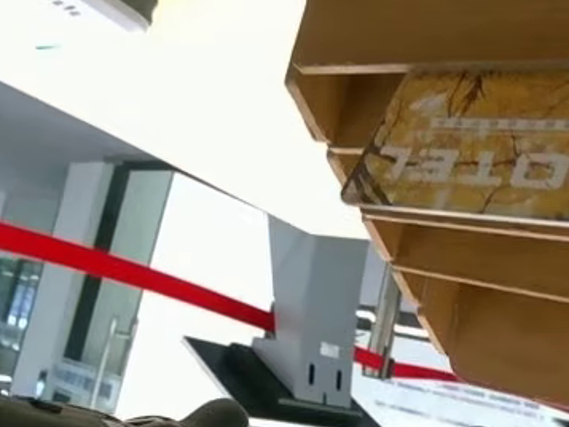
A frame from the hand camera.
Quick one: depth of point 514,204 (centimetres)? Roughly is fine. The camera is 10 cm from point 514,204.
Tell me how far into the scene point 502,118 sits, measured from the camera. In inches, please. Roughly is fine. Point 502,118 sits about 4 in away.
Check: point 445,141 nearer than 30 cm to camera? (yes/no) yes
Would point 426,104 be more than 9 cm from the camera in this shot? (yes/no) yes
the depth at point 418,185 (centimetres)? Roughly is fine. Maybe 11 cm.
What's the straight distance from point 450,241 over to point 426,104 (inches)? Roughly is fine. It comes to 3 in.
